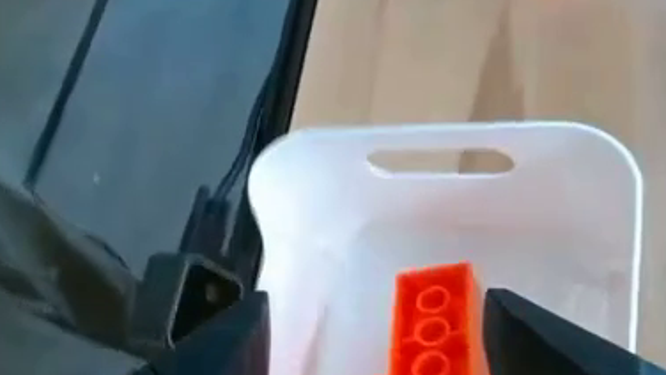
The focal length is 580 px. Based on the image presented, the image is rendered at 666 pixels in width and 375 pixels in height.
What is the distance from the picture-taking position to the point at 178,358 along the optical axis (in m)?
0.076

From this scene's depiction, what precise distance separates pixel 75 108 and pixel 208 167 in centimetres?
68.2

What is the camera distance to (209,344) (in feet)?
0.264

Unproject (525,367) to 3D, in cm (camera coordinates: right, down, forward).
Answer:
(2.9, 2.7, 8.6)

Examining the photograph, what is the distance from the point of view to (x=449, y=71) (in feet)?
1.025

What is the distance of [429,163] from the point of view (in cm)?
29.1

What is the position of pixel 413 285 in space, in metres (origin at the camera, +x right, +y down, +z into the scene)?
(0.032, 0.039, 0.224)

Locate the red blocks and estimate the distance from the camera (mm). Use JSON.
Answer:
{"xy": [433, 349], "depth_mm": 206}

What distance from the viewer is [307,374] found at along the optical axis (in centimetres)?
25.7

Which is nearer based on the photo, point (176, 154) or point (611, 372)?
point (611, 372)

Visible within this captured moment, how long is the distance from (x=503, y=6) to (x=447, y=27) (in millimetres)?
32

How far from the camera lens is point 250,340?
0.085m

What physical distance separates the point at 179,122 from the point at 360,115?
1395mm

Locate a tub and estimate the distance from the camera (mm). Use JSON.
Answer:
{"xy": [597, 198], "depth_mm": 194}

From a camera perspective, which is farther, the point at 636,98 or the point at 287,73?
the point at 287,73

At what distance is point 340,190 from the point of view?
24.6 cm

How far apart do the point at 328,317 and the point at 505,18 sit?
18.5 cm

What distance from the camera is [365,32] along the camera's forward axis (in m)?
0.351

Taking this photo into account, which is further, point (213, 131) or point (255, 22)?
point (255, 22)
